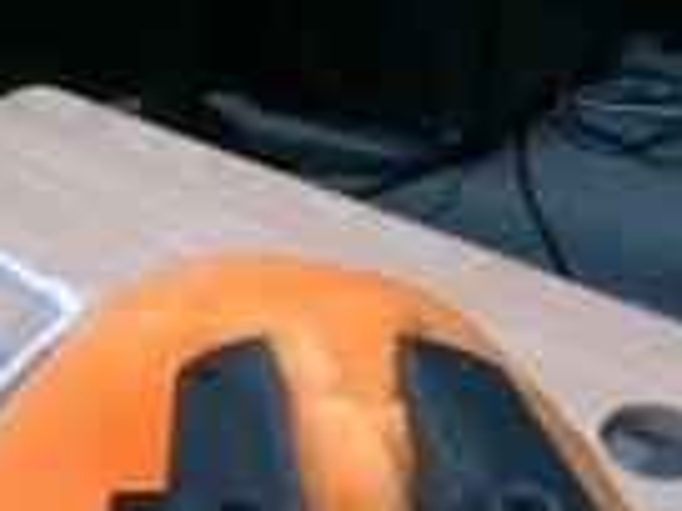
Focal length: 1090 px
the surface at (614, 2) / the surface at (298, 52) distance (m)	0.68
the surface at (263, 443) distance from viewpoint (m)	0.09
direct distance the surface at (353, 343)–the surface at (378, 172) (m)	1.87
